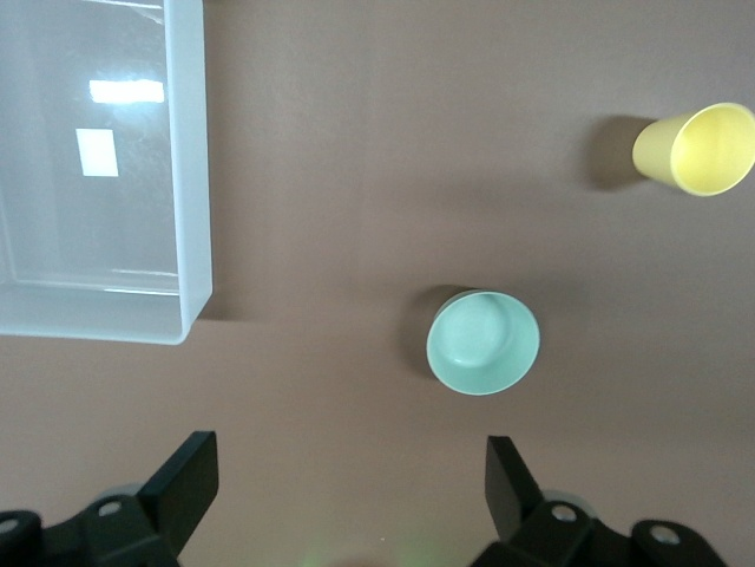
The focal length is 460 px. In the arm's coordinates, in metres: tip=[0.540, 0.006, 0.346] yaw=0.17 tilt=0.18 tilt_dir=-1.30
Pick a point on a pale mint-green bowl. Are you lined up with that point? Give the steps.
Pale mint-green bowl: pixel (483, 343)
Where the gripper would land: (365, 262)
Offset right in the picture ≈ 0.133 m
Offset up in the picture ≈ -0.099 m
Picture right, in the arm's axes = (cos(yaw), sin(yaw)) = (cos(0.17), sin(0.17)) = (0.986, 0.169)
Picture up, in the arm's axes = (-sin(yaw), cos(yaw)) = (-0.169, 0.986)
Move = offset right × picture right + offset up × picture up = 0.133 × (0.986, 0.169) + (-0.099) × (-0.169, 0.986) = (0.148, -0.075) m
Goal = tip + move = (0.540, 0.006) + (0.148, -0.075) = (0.688, -0.069) m
Distance to move = √(0.148² + (-0.075)²) = 0.166 m
Lined up (within 0.02 m)? 0.166 ≥ 0.02, so no
